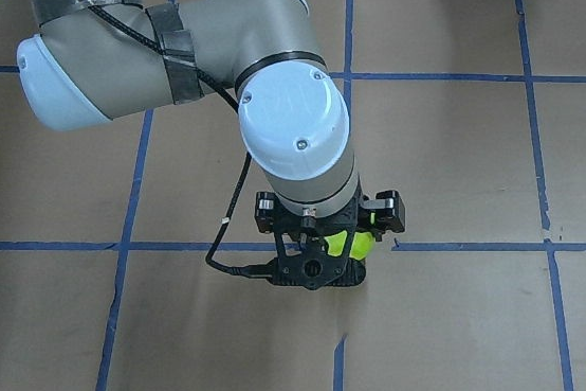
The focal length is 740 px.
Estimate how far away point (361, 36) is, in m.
1.00
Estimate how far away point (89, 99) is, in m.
0.55
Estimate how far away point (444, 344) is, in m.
0.80
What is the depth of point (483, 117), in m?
0.95
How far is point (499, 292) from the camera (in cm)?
83.4
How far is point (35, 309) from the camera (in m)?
0.80
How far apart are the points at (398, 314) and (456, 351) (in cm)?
7.5
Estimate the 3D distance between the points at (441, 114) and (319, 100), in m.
0.44
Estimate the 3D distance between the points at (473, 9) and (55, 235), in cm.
60.8
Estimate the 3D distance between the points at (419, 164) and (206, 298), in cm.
29.3
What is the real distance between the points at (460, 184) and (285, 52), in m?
0.40
